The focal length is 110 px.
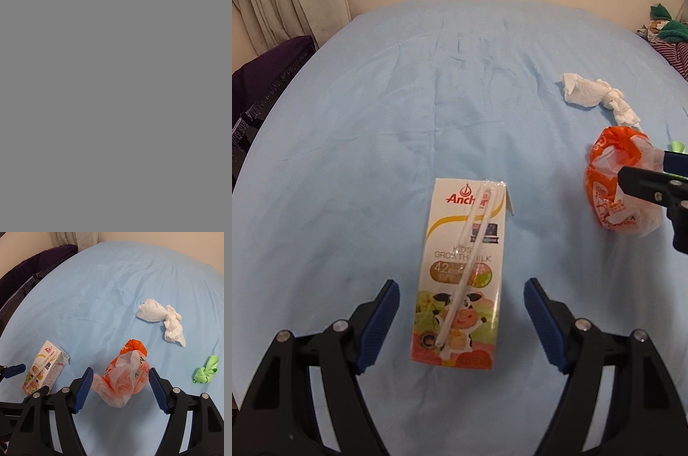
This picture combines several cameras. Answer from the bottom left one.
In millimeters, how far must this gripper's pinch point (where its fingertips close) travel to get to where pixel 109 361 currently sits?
55

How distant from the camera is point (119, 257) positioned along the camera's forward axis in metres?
0.364

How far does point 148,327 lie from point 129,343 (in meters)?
0.078

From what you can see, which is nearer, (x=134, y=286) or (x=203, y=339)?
(x=203, y=339)

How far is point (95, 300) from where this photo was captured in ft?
0.811

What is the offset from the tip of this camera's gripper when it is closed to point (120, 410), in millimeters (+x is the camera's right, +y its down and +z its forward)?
(-1, 71, 18)

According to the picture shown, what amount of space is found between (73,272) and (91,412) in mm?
463

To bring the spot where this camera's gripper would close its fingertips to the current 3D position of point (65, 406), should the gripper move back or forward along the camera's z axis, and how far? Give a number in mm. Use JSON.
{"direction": "back", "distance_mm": 72}

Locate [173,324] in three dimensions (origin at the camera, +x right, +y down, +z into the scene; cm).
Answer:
(11.3, -3.7, 17.0)

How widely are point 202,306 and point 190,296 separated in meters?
0.048

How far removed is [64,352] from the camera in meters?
0.179

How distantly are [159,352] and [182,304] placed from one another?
0.160m

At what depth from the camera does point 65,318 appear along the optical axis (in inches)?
9.30

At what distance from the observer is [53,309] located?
256 millimetres

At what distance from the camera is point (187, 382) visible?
0.485 feet

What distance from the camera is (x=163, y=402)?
0.065 meters

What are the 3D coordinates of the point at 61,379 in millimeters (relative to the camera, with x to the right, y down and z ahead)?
(-97, 67, 179)

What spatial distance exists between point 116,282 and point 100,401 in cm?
29.6

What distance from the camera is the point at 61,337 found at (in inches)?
8.47

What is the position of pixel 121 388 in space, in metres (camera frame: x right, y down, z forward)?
(0.010, 0.051, 0.112)

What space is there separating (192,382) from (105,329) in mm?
202

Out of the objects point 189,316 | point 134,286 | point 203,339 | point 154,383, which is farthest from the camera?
point 134,286

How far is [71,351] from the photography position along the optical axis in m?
0.199

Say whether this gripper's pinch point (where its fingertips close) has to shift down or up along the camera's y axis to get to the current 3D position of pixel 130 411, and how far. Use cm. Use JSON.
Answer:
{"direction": "down", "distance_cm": 7.4}

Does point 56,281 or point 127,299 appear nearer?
point 127,299

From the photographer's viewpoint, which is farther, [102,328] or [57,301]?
[57,301]

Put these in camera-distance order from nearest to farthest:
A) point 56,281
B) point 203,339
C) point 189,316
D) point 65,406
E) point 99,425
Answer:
point 65,406 < point 99,425 < point 203,339 < point 189,316 < point 56,281
